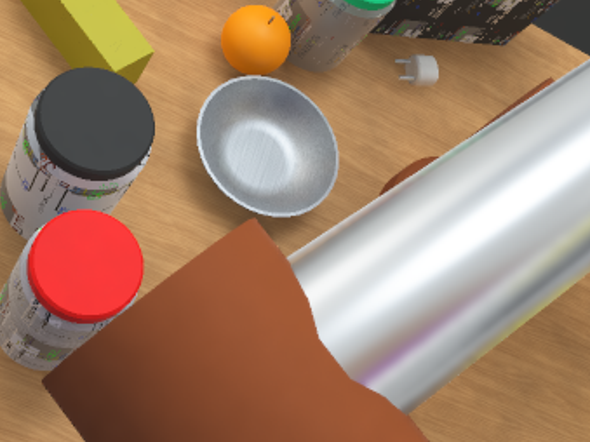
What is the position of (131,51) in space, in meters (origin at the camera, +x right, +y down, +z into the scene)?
(-0.133, -0.138, 0.701)

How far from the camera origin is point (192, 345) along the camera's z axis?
30.2cm

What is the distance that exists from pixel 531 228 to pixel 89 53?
1.478 ft

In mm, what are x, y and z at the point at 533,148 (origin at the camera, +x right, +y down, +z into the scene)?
(102, -31, 379)

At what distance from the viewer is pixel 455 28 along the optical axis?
918mm

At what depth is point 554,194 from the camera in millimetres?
369

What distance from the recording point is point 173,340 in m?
0.301

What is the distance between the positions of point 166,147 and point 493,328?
17.53 inches

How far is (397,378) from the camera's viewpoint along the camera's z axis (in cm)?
33.7

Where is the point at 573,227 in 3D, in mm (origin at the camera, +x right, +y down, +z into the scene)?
(116, 2, 371)

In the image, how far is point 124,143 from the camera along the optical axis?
1.860 feet

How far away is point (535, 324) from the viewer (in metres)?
0.855

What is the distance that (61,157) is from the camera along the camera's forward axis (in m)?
0.546

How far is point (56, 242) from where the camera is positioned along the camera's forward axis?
52.7 cm
